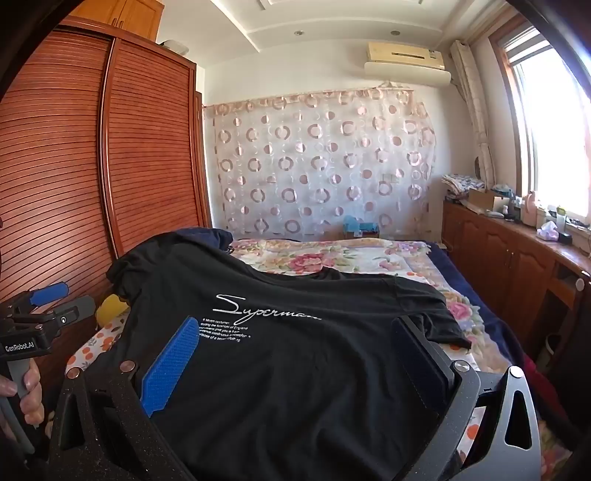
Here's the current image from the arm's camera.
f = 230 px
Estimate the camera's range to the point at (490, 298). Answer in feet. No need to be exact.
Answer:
4
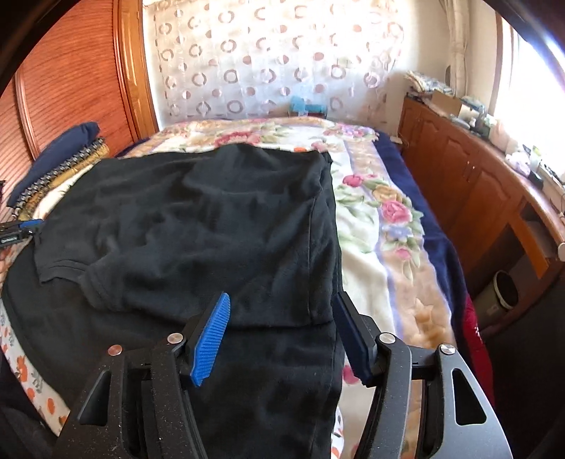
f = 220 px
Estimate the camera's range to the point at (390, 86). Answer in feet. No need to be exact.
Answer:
4
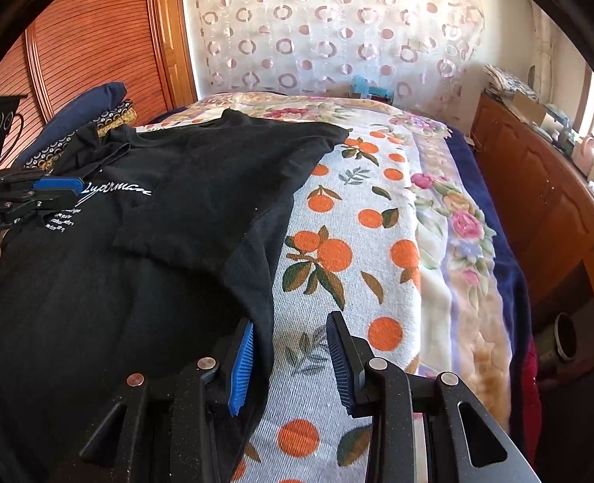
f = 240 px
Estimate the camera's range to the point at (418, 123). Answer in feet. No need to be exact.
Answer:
3
